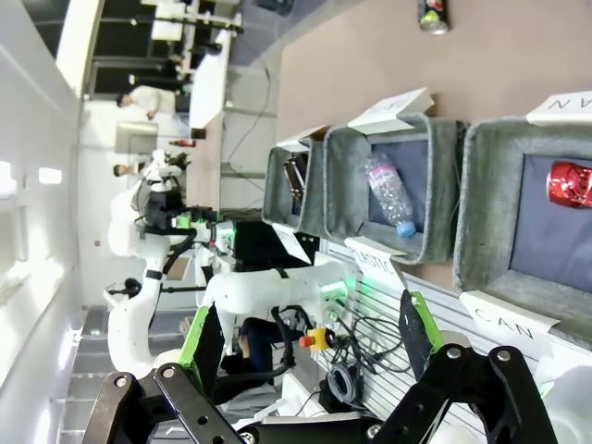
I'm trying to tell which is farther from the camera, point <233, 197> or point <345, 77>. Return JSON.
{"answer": "point <233, 197>"}

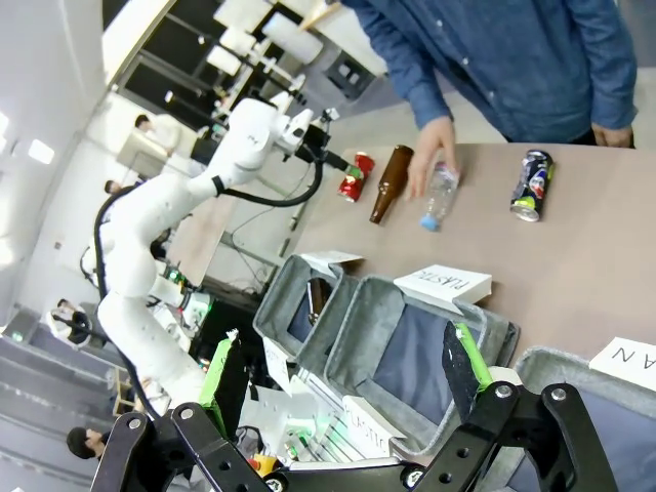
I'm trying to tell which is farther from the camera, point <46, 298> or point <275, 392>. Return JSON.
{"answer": "point <46, 298>"}

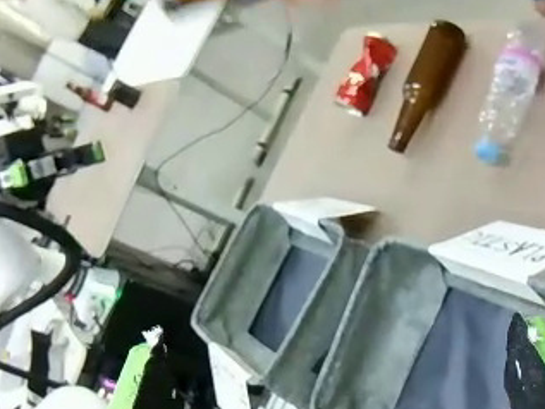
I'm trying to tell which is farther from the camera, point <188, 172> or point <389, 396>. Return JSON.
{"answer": "point <188, 172>"}

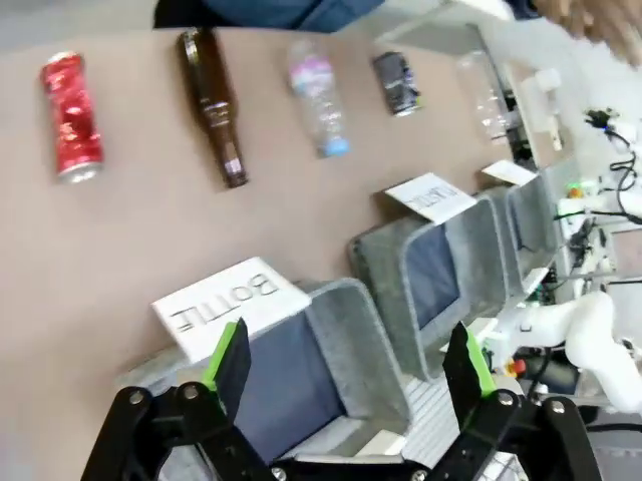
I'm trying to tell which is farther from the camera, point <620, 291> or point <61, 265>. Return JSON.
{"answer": "point <620, 291>"}

